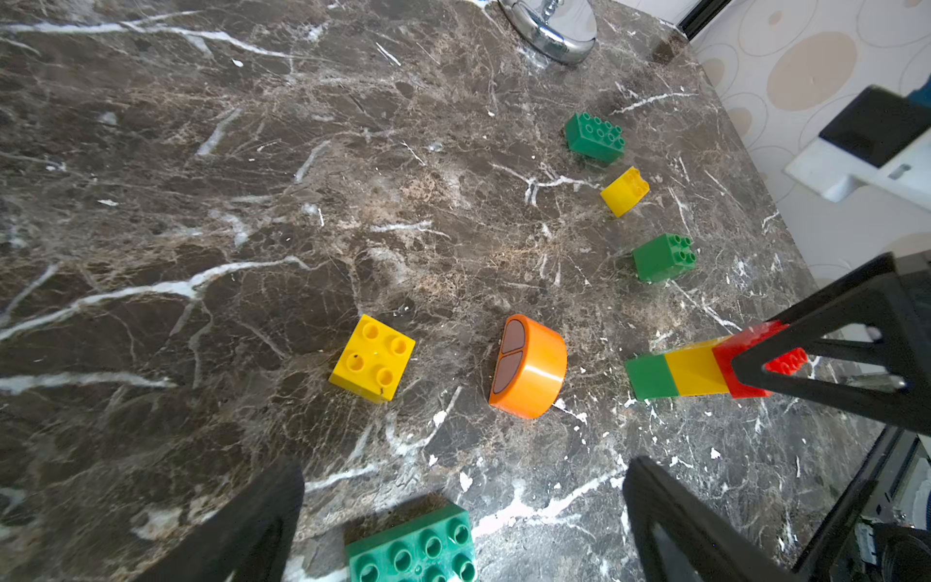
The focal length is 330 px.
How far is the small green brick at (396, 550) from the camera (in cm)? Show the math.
Real span: about 6.2 cm
Opposite edges: (348, 557), (472, 541)
Span in pixels = sqrt((472 - 348)^2 + (557 - 541)^2) = 125 px
Distance from the camera = focal length * real span / span in pixels = 330 * 6.2 / 125 = 16.4 cm
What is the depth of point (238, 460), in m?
0.160
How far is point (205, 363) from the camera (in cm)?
16.7
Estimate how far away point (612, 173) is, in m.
0.376
